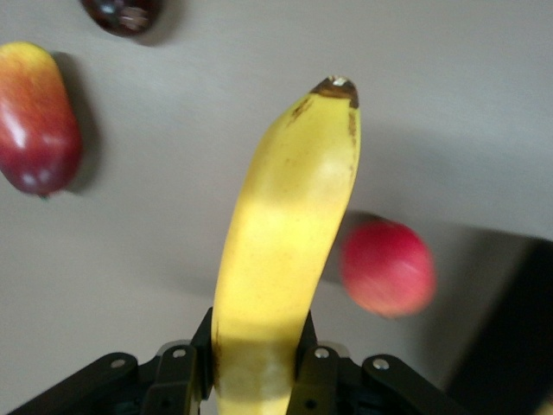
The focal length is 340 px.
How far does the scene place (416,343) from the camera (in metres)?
0.36

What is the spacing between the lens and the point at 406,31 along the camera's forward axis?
0.892 ft

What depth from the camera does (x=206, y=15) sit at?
0.28m

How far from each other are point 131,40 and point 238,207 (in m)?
0.25

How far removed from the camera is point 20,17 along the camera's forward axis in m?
0.28

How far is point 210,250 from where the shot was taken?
1.098 ft

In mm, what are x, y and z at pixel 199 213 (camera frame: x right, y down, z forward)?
(-77, 2, 324)

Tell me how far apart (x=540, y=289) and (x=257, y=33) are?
32.8 centimetres

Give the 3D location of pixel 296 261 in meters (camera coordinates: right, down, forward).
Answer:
(0.006, 0.017, 0.114)

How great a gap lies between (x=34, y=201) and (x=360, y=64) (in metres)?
0.33

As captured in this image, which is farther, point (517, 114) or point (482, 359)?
point (482, 359)

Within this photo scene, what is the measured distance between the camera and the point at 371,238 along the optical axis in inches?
10.61

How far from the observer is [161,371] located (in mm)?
104

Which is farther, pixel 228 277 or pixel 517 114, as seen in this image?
pixel 517 114

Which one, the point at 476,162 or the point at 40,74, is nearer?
the point at 40,74

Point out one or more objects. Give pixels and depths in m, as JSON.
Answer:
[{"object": "banana", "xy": [281, 233], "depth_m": 0.110}, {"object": "pinkish-red crowned fruit", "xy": [387, 268], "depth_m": 0.256}, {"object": "red-and-yellow mango", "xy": [36, 116], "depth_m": 0.254}]

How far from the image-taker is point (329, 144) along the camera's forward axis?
10.4cm

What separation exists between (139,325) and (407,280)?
282mm
